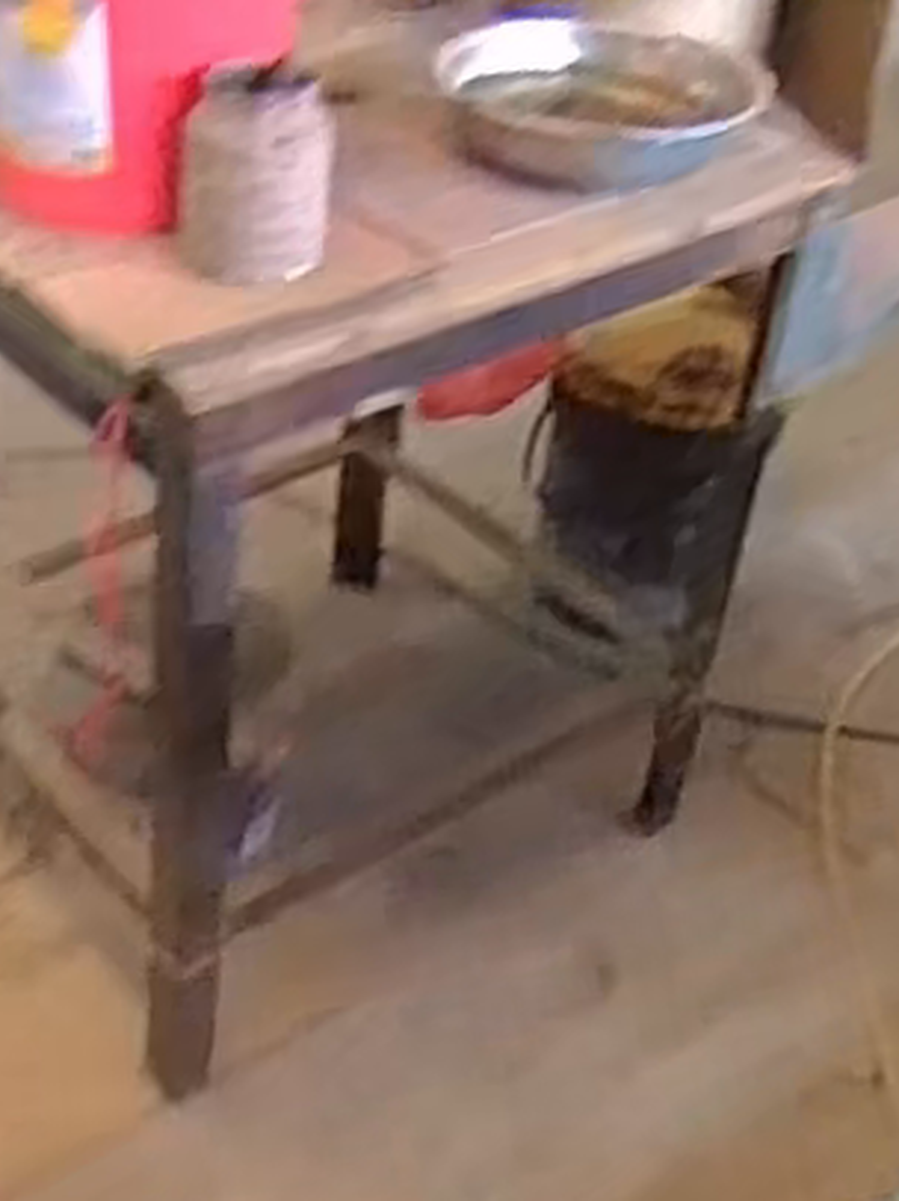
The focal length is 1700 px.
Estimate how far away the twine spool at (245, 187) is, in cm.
124.9
